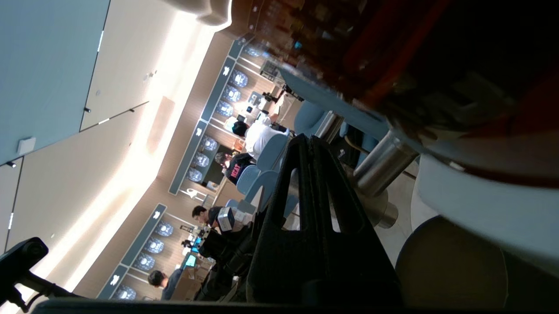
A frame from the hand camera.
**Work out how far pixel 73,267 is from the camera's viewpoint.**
469.9 cm

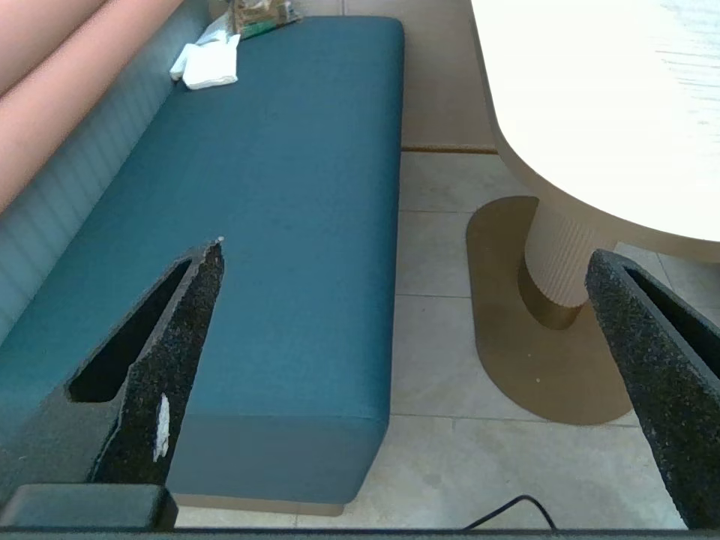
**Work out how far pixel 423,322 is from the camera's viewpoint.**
114.0 cm

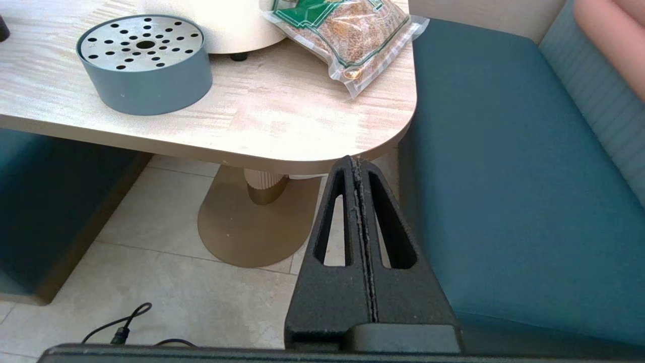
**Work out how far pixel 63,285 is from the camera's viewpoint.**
87.8 cm

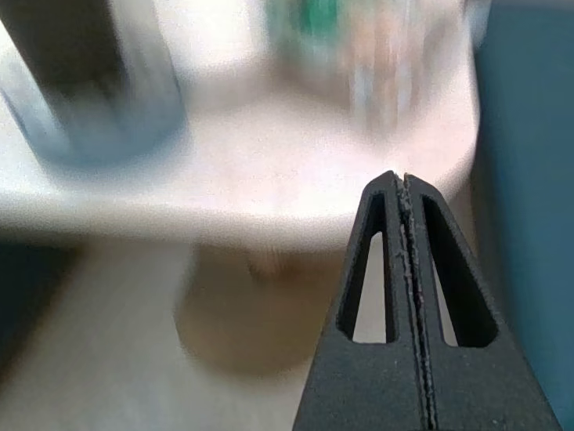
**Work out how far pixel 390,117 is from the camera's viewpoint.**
38.4 cm

